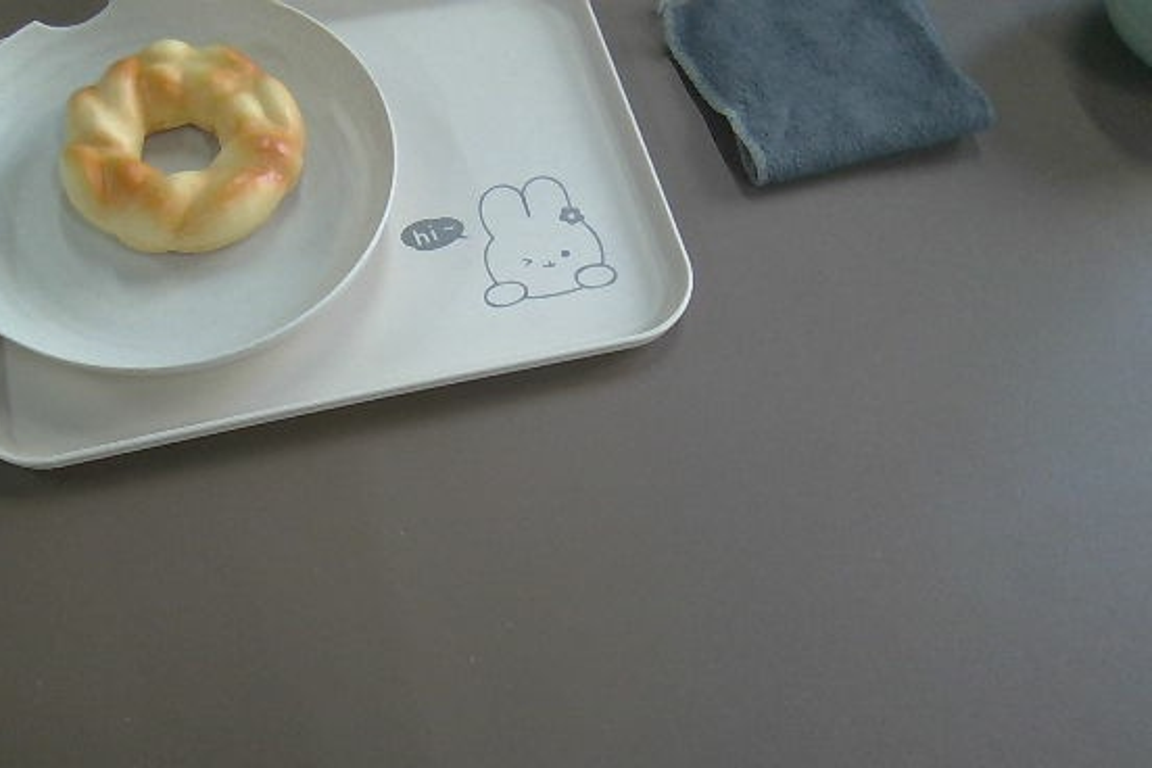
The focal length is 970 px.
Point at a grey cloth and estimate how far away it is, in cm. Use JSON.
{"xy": [825, 84], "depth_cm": 46.3}
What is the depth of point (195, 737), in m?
0.352
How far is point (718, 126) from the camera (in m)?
0.462
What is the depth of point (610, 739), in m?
0.357
